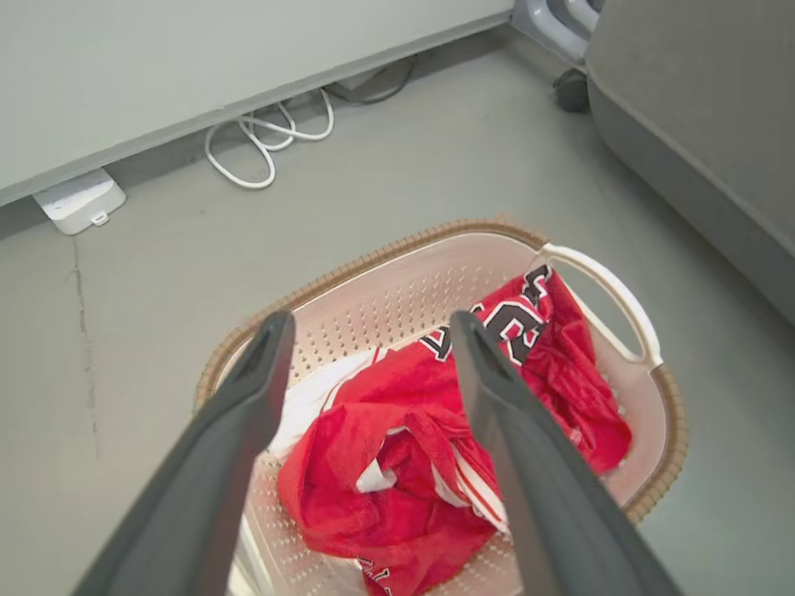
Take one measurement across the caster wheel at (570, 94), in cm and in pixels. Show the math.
Actual size ≈ 6.0 cm
Edge pixels: (569, 71), (572, 112)
Apparent size = sqrt((572 - 569)^2 + (112 - 71)^2) = 41 px
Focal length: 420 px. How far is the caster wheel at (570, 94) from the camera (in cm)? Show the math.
Depth = focal length * actual size / apparent size = 420 * 6.0 / 41 = 61.5 cm
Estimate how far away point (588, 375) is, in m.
0.30
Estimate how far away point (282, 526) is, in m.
0.30
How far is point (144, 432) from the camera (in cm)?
41.2
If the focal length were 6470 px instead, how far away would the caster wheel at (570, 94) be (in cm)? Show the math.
Depth = focal length * actual size / apparent size = 6470 * 6.0 / 41 = 946.8 cm
